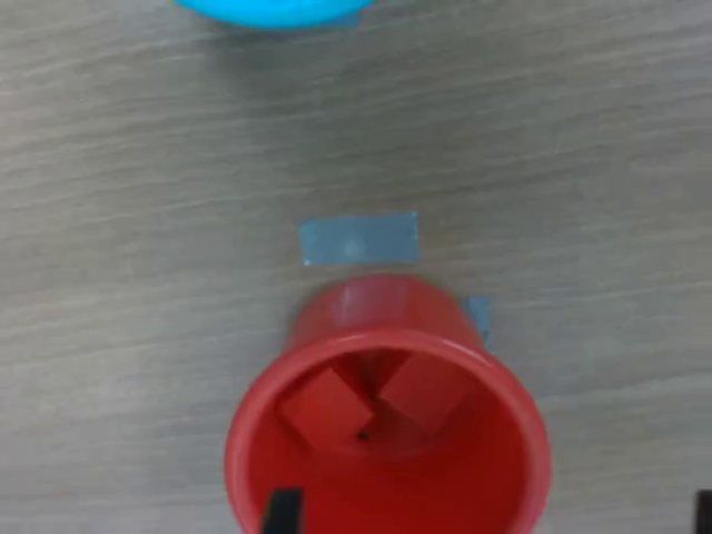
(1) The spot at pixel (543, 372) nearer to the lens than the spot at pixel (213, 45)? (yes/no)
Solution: No
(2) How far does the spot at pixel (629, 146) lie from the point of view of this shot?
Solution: The camera is 24.0 cm from the spot at pixel (629, 146).
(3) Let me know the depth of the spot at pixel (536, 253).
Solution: It's roughly 25.3 cm from the lens.
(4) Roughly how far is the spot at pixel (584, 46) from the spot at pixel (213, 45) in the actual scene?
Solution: Straight line: 12.4 cm.
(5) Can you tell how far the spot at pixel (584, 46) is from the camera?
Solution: Looks like 22.9 cm.
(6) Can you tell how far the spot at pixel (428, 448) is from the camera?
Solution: I'd say 27.4 cm.
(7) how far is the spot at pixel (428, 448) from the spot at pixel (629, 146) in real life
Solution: The distance is about 13.7 cm.
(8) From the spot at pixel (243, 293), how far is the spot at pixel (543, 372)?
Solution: That's roughly 12.2 cm.
